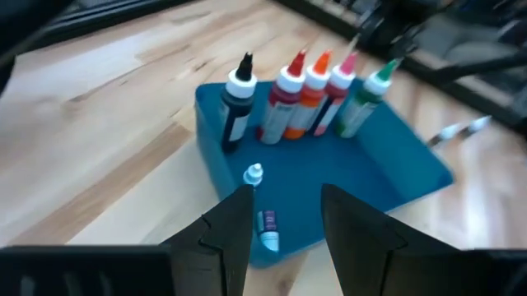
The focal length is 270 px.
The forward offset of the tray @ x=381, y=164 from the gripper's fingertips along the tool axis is 255 millimeters.
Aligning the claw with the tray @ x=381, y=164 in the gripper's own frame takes 155 millimeters right and 94 millimeters down.
